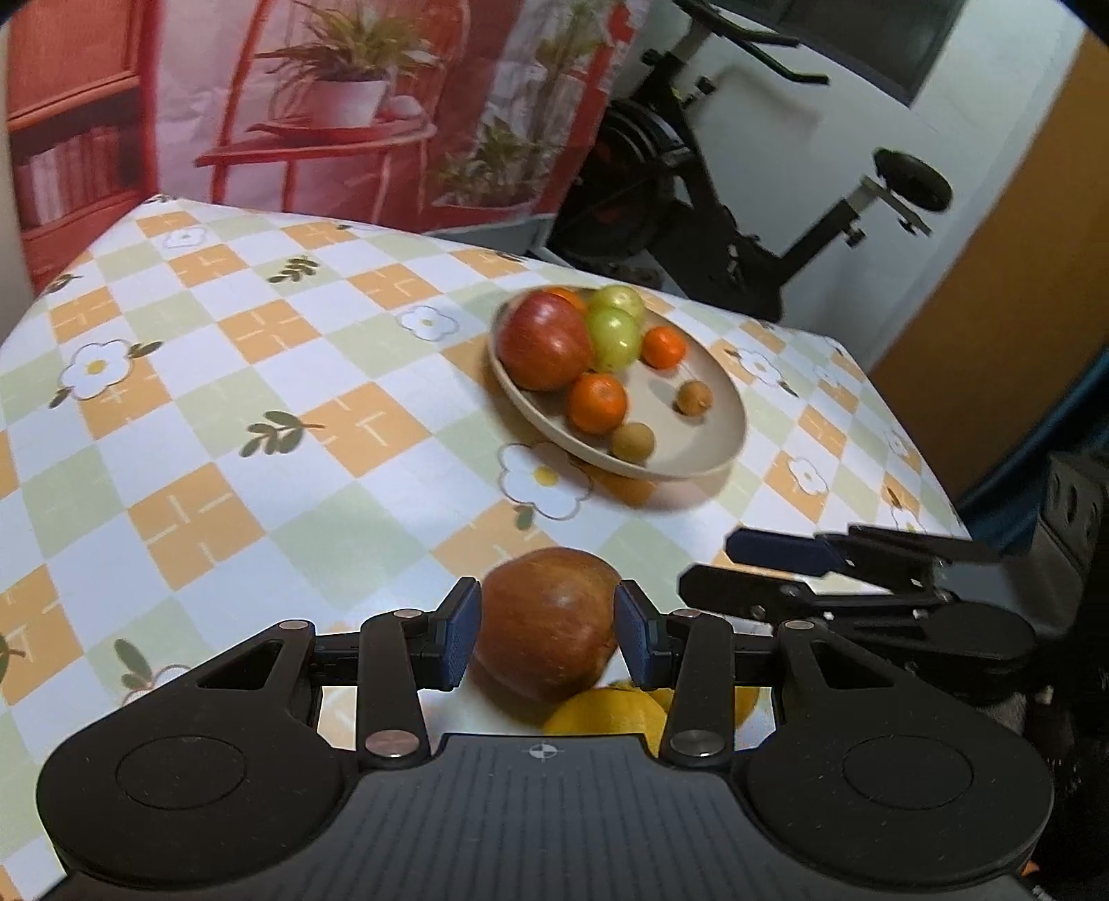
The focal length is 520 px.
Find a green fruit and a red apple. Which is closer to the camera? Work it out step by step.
Green fruit: at (614, 333), depth: about 34.2 cm
Red apple: at (545, 348), depth: about 29.6 cm
Comparison: 29.6 < 34.2
Answer: red apple
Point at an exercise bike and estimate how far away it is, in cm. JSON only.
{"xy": [622, 208], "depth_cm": 126.6}
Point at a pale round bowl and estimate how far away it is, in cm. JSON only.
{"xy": [691, 448], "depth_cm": 35.2}
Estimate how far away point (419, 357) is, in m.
0.328
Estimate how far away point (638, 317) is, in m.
0.381
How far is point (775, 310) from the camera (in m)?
1.183
